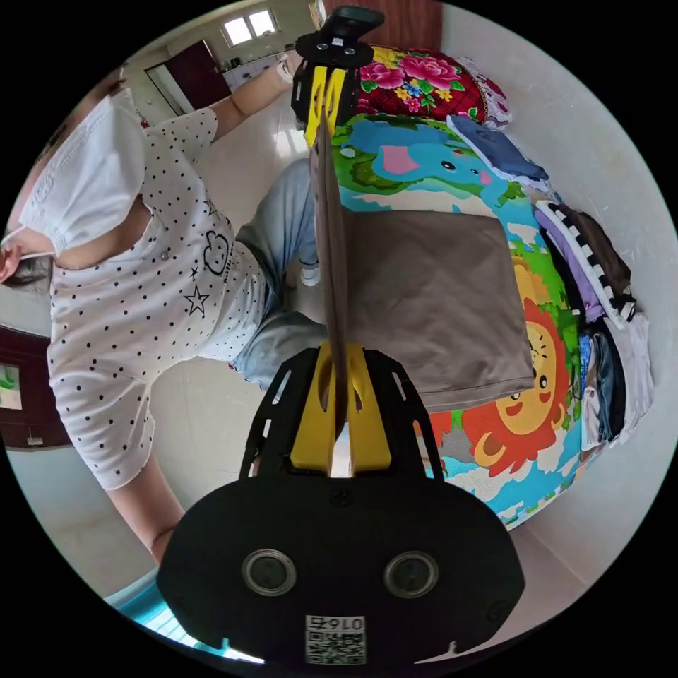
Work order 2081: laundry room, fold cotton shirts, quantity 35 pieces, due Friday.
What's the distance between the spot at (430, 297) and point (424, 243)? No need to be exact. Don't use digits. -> Seven inches
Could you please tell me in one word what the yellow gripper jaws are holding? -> Fabric
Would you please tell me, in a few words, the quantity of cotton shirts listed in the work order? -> 35 pieces
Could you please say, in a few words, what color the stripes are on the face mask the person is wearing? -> The mask is plain white, without stripes.
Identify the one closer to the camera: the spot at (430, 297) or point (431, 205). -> The spot at (430, 297)
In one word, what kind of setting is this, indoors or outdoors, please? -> Indoors
